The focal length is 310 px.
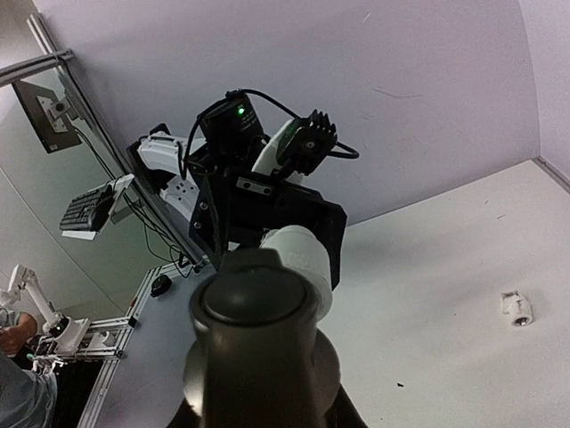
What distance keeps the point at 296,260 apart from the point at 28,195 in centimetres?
184.5

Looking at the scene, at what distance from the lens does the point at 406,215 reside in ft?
2.312

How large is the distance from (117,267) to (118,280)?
0.355ft

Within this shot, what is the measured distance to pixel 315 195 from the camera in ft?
0.966

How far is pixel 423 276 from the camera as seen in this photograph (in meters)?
0.543

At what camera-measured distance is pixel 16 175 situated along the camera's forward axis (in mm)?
1253

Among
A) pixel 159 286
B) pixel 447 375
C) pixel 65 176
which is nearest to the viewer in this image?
pixel 447 375

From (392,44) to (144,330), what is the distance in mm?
970

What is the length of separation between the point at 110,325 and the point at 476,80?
4.076 feet

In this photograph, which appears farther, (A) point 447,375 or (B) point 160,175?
(B) point 160,175

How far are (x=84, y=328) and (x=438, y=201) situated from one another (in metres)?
1.187

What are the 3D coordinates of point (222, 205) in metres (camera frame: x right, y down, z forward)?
(-0.043, -0.007, 0.234)

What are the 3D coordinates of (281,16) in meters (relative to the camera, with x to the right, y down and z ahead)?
(0.007, -0.399, 0.531)

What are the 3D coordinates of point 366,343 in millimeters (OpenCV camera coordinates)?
(155, 227, 494)

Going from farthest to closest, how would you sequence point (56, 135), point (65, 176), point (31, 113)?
point (65, 176) → point (56, 135) → point (31, 113)

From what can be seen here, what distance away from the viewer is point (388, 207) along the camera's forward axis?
754 mm

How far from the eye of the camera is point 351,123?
2.137 feet

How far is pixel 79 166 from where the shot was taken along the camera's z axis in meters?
1.204

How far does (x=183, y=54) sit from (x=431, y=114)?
0.569 m

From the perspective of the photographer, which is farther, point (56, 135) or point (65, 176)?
point (65, 176)

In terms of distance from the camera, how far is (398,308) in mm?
517

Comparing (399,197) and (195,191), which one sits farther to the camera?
(399,197)

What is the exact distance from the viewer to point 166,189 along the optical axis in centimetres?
58.0
